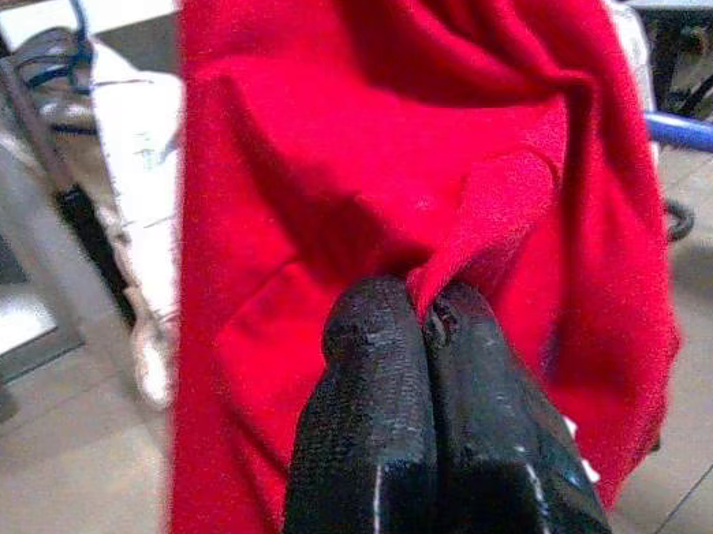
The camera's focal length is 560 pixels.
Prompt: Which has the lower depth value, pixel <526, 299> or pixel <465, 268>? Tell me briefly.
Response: pixel <465, 268>

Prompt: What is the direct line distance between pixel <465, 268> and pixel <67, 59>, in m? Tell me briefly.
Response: They're about 0.529 metres apart.

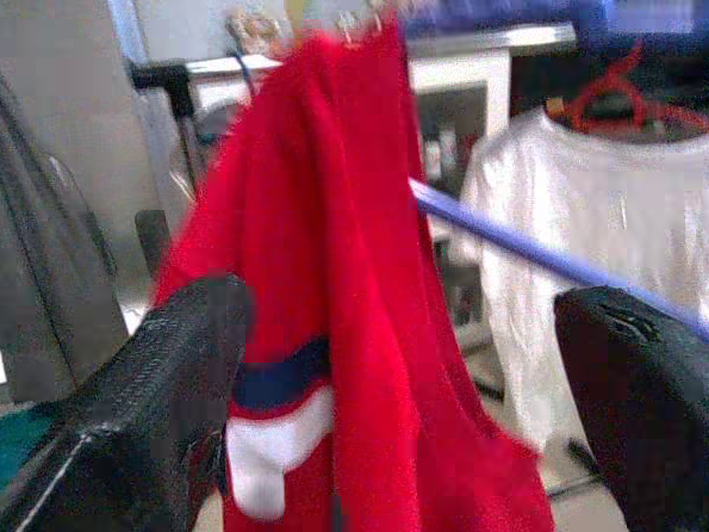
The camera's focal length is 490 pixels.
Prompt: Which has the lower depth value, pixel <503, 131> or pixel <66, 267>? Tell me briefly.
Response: pixel <503, 131>

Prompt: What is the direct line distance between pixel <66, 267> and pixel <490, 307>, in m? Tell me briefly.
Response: They're about 0.985 metres apart.

